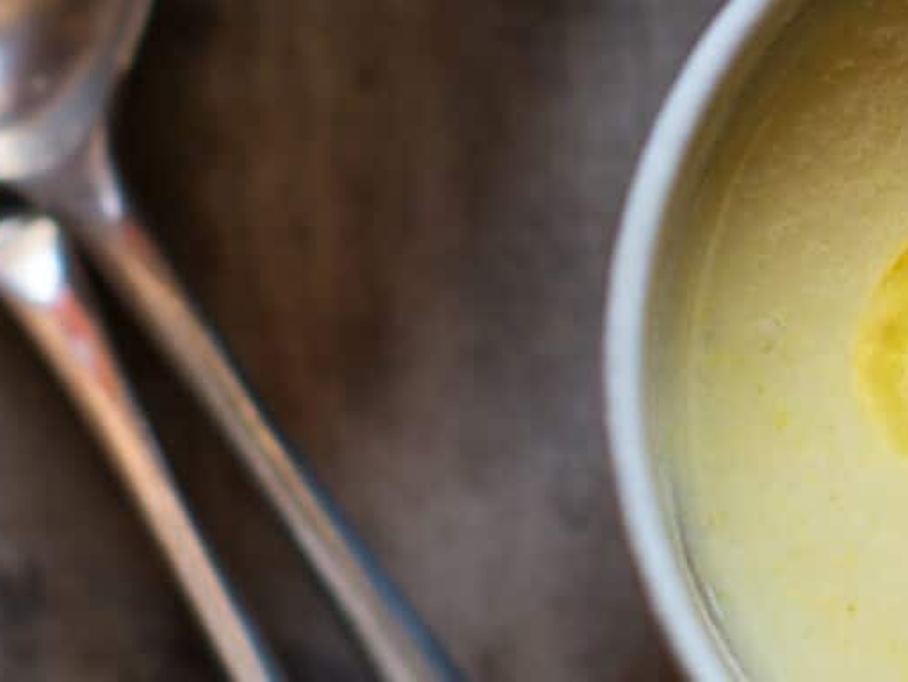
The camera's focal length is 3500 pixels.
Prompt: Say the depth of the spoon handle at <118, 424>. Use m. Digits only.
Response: 0.322

